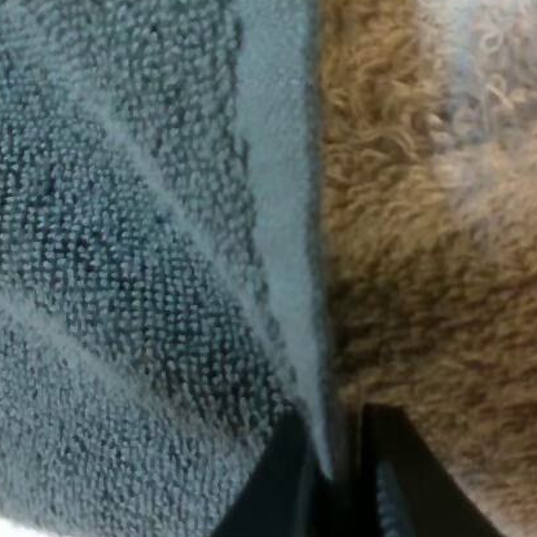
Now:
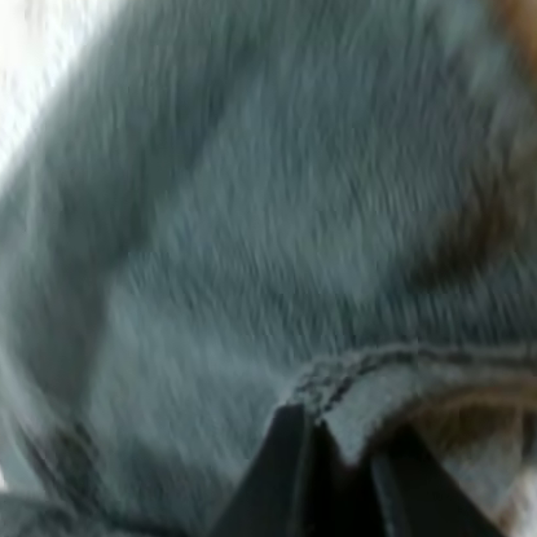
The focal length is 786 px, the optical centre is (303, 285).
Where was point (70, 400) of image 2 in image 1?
out of view
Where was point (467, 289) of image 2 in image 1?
out of view
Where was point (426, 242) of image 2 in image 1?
out of view
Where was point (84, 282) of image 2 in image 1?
out of view
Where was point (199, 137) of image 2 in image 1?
out of view
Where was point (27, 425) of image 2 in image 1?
out of view
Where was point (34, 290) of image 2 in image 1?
out of view
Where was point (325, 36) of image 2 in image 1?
out of view
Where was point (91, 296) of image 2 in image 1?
out of view
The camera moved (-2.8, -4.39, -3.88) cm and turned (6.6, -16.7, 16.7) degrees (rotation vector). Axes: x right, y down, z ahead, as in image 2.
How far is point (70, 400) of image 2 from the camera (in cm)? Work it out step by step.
In image 1: out of view, so can't triangulate
Depth ≈ 21.9 cm
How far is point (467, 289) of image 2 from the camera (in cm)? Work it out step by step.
In image 1: out of view, so can't triangulate
Depth ≈ 13.1 cm
